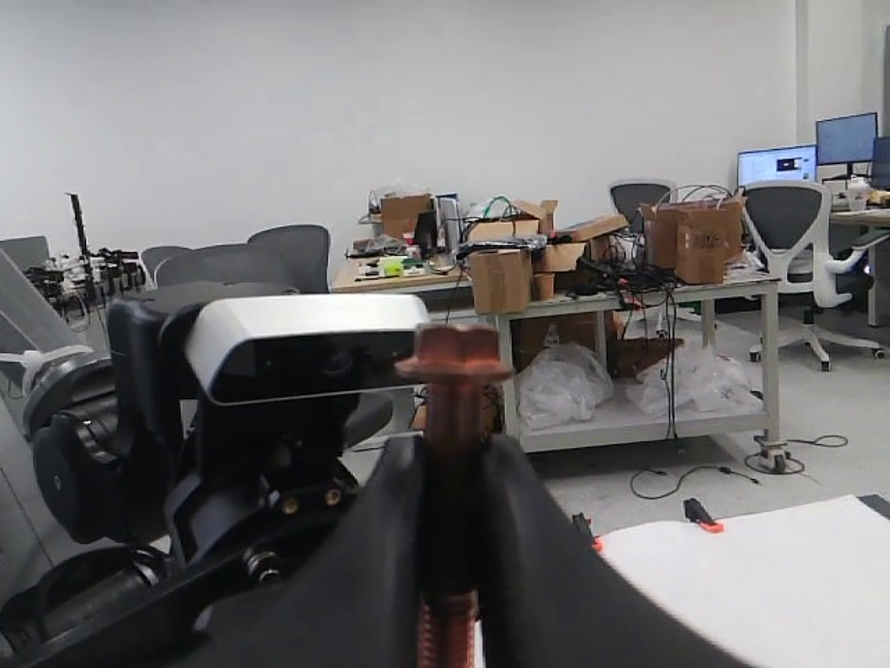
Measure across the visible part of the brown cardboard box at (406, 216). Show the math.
Real span ≈ 19.1 cm
Opposite edges: (404, 197), (408, 233)
Apparent span = sqrt((408 - 404)^2 + (233 - 197)^2) = 36 px
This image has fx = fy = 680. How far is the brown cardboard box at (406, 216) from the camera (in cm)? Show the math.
Depth = focal length * real span / apparent span = 680 * 19.1 / 36 = 360.8 cm
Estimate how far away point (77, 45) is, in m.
3.458
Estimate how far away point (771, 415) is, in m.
2.271
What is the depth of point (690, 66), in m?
3.666
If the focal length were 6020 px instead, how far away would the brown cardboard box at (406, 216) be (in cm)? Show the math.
Depth = focal length * real span / apparent span = 6020 * 19.1 / 36 = 3193.9 cm
